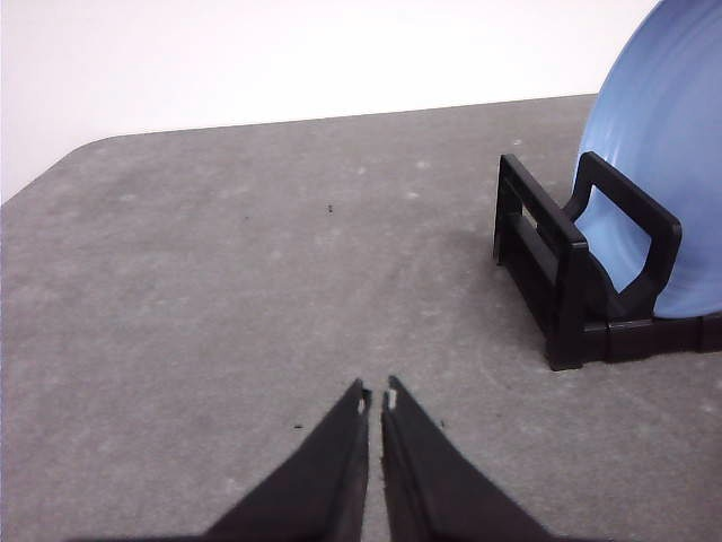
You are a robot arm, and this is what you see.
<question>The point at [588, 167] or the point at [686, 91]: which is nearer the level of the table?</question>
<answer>the point at [588, 167]</answer>
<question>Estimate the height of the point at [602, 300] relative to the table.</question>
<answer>0.03 m</answer>
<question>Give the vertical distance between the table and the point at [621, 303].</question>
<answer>0.03 m</answer>
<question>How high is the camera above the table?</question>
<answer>0.21 m</answer>
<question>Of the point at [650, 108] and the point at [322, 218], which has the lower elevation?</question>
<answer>the point at [322, 218]</answer>
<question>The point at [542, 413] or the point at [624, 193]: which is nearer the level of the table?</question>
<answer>the point at [542, 413]</answer>
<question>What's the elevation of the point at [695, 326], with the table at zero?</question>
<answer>0.02 m</answer>
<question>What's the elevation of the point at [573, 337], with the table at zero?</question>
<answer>0.02 m</answer>
